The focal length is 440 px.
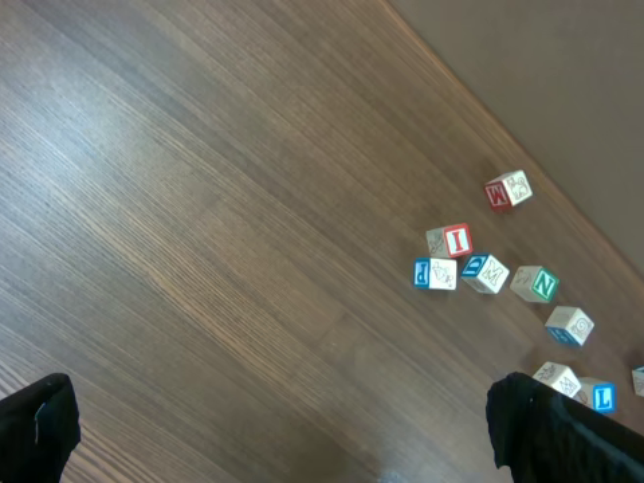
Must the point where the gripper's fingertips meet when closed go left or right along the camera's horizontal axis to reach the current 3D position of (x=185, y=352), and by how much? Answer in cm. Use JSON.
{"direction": "left", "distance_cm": 11.4}

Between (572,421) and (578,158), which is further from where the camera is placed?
(578,158)

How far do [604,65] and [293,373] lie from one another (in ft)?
1.288

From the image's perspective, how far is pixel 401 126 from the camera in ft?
1.553

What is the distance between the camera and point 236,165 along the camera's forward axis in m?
0.409

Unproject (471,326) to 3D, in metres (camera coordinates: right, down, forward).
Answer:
(0.161, 0.092, 0.483)

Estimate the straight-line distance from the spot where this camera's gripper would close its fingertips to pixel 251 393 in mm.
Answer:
326

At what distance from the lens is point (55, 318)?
0.347m

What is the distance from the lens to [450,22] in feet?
1.493

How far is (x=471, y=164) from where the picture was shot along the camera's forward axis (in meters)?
0.500

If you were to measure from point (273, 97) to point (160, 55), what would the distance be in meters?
0.111

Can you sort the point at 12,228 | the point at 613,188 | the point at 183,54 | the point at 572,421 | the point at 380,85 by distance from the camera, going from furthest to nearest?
the point at 613,188 > the point at 380,85 > the point at 183,54 > the point at 12,228 > the point at 572,421

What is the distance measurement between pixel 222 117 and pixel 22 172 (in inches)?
7.03

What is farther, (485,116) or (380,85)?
(485,116)

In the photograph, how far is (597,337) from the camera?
0.542m

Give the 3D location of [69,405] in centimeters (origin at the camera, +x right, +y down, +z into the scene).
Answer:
(-5.5, 3.5, 9.0)

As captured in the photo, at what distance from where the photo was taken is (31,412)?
75mm

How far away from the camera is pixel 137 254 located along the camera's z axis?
1.223 feet

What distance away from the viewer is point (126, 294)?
36.7 centimetres

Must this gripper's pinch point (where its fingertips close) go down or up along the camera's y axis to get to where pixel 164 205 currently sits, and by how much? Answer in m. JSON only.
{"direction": "up", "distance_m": 0.066}

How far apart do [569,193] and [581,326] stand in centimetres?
15.7

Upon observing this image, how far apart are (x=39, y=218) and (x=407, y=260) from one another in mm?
347

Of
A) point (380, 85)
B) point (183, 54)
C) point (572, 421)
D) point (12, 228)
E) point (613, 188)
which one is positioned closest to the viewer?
point (572, 421)

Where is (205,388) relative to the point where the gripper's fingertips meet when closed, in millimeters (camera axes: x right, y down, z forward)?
(-97, 98, 290)

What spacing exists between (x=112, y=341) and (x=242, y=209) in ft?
0.534

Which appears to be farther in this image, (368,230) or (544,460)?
(368,230)

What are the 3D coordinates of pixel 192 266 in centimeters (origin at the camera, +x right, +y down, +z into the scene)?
(-11.8, 2.3, 38.8)
